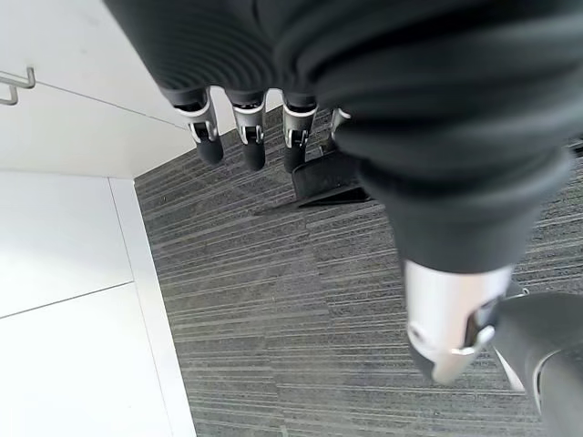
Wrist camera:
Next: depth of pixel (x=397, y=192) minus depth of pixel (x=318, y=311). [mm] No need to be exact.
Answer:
-711
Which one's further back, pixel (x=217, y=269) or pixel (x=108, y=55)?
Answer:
pixel (x=217, y=269)
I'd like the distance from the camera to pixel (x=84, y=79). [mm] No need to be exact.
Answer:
475
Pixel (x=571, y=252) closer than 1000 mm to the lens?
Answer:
yes
